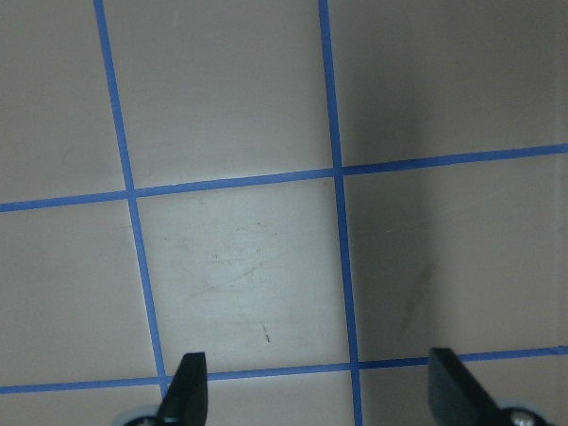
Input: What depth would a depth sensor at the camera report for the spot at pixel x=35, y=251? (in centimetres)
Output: 51.3 centimetres
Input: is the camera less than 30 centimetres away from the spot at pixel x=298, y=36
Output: No
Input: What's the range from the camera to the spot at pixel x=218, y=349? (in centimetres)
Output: 53.1 centimetres
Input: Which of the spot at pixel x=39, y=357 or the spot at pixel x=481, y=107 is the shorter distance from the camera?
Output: The spot at pixel x=481, y=107
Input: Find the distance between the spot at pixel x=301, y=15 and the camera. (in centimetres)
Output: 45.3 centimetres
